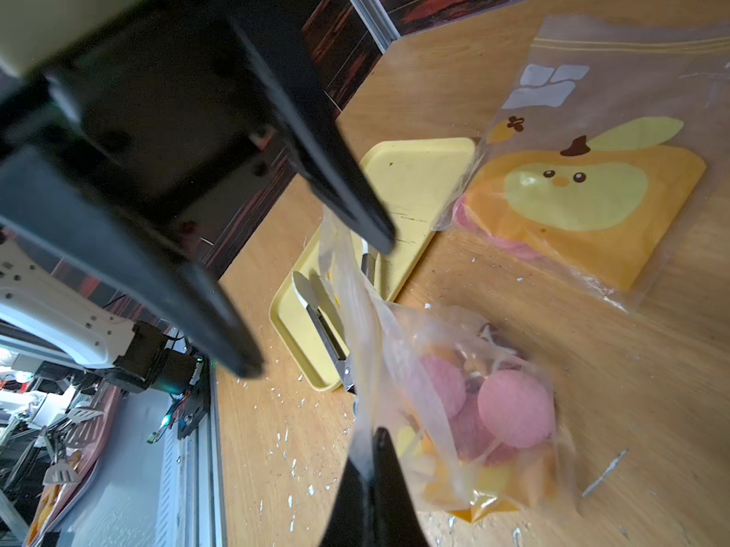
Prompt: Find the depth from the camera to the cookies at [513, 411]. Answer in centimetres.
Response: It's roughly 17.7 centimetres from the lens.

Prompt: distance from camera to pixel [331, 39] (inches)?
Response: Maybe 26.9 inches.

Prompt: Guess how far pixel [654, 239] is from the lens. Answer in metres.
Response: That's 0.180 metres.

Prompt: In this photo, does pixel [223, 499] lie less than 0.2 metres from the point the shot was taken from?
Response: No

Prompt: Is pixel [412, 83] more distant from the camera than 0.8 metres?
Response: No

